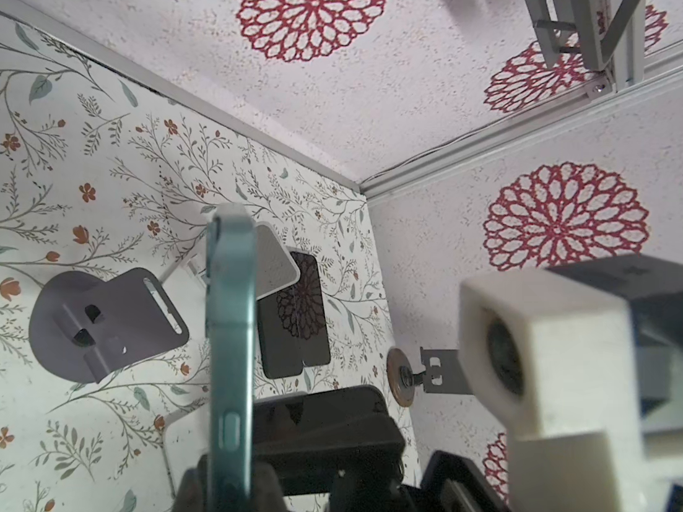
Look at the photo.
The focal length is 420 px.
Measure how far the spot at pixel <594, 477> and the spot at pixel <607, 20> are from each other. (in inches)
20.6in
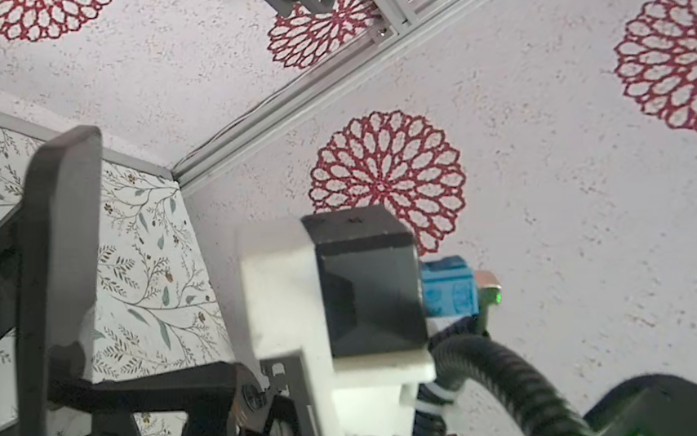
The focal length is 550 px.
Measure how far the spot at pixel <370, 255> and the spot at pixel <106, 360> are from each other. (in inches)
20.2in
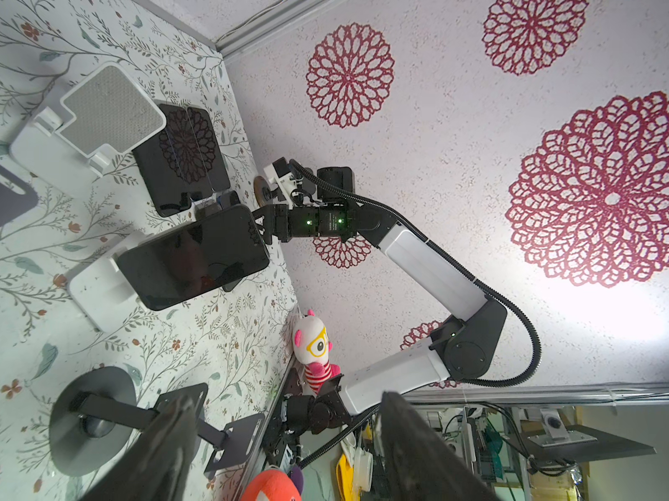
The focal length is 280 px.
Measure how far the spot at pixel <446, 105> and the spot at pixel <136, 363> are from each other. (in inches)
29.7in
